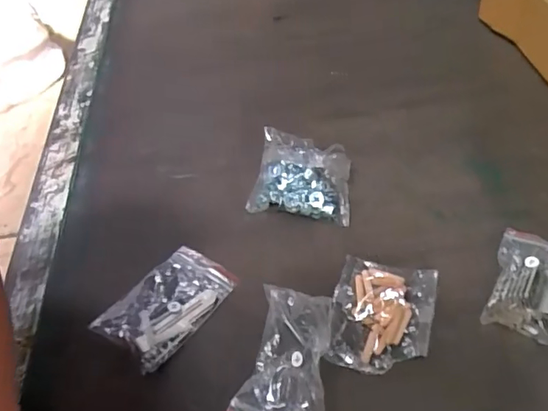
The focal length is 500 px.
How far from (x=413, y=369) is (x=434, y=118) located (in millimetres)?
298

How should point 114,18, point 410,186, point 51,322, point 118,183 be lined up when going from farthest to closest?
point 114,18 → point 118,183 → point 410,186 → point 51,322

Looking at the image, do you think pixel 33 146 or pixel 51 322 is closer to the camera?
pixel 51 322

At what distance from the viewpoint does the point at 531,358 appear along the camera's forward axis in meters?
0.36

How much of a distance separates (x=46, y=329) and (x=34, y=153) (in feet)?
5.01

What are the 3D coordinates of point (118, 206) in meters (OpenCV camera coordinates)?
(-0.156, 0.001, 0.512)

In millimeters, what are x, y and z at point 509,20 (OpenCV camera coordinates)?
(280, -220, 567)

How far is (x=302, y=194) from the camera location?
462 mm

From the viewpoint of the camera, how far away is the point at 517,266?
0.39 meters

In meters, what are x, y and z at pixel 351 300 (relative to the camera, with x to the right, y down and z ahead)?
(0.063, 0.077, 0.402)

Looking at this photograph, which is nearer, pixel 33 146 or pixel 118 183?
pixel 118 183

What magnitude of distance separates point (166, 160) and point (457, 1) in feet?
1.83

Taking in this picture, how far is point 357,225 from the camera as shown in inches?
17.91

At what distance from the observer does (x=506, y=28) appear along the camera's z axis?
22.61 inches

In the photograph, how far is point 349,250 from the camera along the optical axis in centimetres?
43.9

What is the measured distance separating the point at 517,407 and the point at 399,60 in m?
0.64

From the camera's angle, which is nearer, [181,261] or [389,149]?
[181,261]

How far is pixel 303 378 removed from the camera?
35.6 cm

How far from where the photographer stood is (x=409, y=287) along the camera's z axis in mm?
402

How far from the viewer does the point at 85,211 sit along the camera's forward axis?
1.677 feet

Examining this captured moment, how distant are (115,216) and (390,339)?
29.1 cm

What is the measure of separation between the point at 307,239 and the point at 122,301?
164 millimetres

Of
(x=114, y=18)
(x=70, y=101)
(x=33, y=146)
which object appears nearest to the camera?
(x=70, y=101)
